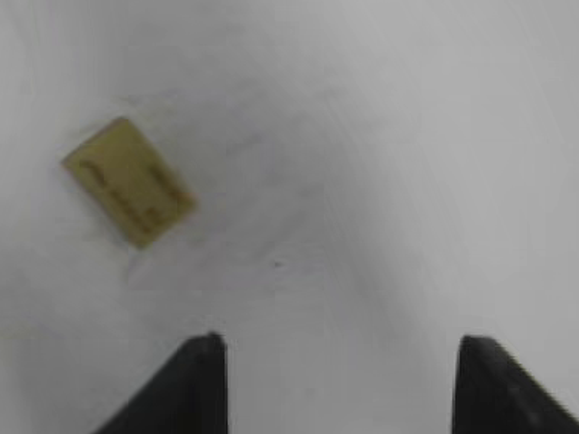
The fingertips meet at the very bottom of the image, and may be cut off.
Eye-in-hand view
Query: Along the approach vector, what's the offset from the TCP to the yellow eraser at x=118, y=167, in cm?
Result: 10.2 centimetres.
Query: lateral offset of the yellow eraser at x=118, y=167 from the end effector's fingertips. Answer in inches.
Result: Left by 2.4 inches.
